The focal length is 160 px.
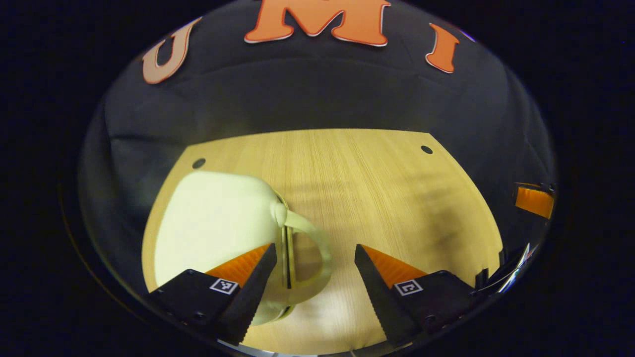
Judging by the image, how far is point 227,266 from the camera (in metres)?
0.088

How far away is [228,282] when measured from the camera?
0.065 m
